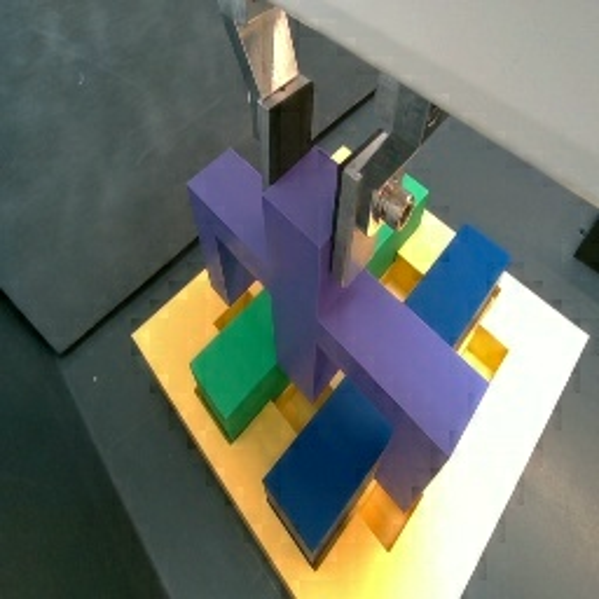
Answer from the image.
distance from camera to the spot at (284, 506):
17 centimetres
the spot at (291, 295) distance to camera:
17 centimetres
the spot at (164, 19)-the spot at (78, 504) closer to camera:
The spot at (78, 504)
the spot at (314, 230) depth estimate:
14 centimetres
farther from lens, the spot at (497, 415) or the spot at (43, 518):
The spot at (497, 415)
